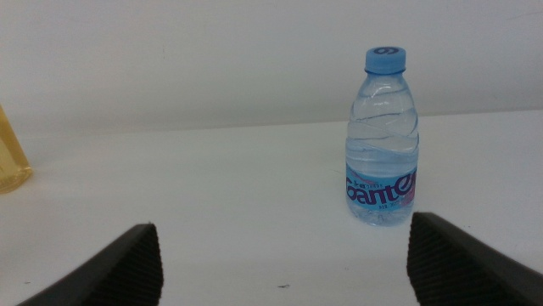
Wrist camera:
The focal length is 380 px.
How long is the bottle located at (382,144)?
My estimate is 6.3 inches.

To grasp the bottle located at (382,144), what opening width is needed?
That'd be about 2.4 inches.

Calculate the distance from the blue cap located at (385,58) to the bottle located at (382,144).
Around 2.8 inches.

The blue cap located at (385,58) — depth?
The blue cap located at (385,58) sits about 12.0 inches away.

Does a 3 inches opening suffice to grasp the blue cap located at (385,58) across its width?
yep

